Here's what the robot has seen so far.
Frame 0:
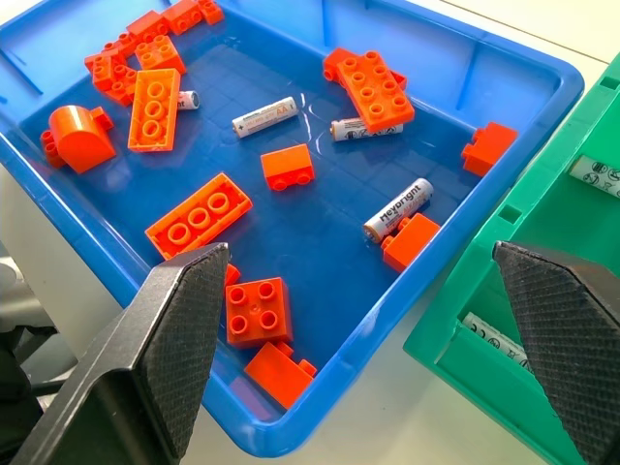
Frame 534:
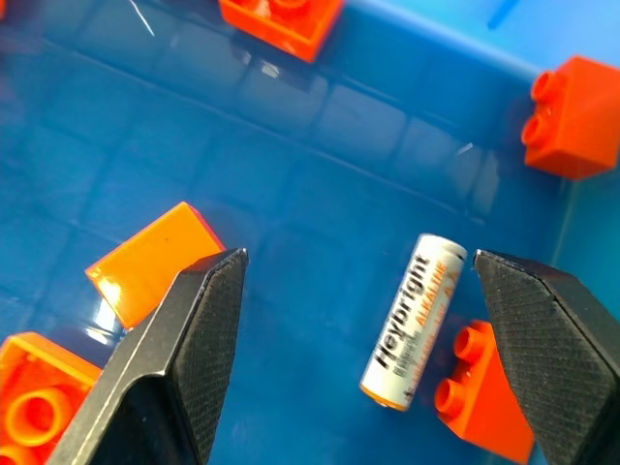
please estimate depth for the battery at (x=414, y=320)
4.6 in
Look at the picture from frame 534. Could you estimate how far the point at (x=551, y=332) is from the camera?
2.8 in
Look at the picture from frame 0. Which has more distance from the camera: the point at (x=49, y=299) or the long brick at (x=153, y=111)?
the long brick at (x=153, y=111)
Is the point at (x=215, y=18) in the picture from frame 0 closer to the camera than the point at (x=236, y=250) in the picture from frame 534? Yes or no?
no
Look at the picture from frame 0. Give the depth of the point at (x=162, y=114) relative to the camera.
10.5 in
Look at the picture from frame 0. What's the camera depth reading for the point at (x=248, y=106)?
11.1 in
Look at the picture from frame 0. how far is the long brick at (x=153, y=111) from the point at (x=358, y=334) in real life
8.7 in
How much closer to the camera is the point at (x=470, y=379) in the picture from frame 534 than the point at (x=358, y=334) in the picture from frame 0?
1.1 in
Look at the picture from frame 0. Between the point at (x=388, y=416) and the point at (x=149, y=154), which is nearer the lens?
the point at (x=388, y=416)
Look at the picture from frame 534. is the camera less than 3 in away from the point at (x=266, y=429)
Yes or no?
no
